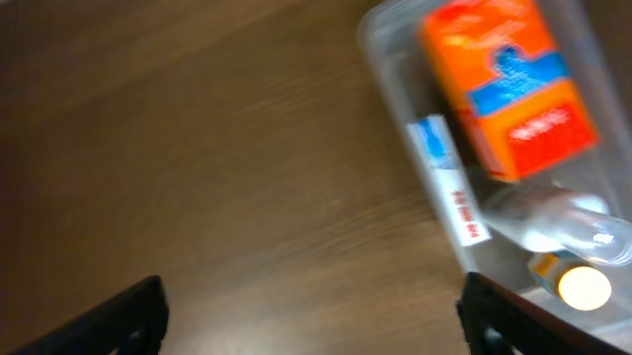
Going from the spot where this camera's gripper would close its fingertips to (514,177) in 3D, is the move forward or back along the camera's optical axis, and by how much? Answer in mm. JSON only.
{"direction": "forward", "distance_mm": 150}

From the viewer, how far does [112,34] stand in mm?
381

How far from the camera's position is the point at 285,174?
363mm

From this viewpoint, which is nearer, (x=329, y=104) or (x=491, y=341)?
(x=491, y=341)

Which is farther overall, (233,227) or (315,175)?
(233,227)

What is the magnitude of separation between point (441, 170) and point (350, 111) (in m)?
0.116

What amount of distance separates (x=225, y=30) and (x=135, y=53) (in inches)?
4.59

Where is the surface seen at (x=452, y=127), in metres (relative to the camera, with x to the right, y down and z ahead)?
(0.137, -0.052, 0.327)

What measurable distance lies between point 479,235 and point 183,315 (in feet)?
1.184

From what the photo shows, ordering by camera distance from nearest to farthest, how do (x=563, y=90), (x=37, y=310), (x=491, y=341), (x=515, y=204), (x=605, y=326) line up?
(x=491, y=341)
(x=563, y=90)
(x=515, y=204)
(x=605, y=326)
(x=37, y=310)

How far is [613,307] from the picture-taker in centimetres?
31.8

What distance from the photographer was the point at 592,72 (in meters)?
0.301

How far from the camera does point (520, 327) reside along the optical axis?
0.069 metres

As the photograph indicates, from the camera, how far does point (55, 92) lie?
0.402 meters

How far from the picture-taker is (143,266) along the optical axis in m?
0.410

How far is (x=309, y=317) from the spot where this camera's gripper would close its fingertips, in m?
0.311

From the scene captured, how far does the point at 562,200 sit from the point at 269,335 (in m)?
0.335

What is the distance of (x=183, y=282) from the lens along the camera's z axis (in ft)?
1.319

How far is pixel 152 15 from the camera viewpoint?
0.371m

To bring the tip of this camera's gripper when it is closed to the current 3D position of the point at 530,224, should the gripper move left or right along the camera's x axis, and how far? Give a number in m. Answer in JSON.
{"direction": "right", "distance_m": 0.158}

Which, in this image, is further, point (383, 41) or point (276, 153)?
point (276, 153)

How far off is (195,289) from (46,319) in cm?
23.9

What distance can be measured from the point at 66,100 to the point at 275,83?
274 mm

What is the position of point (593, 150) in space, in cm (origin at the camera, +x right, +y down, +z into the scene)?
(26.8, -2.7, 30.8)

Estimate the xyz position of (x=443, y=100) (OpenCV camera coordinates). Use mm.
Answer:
(128, -80, 325)

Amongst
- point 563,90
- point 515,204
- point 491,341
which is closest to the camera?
point 491,341

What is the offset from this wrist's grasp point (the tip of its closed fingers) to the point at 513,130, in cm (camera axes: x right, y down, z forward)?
(14.8, -7.0, 14.5)
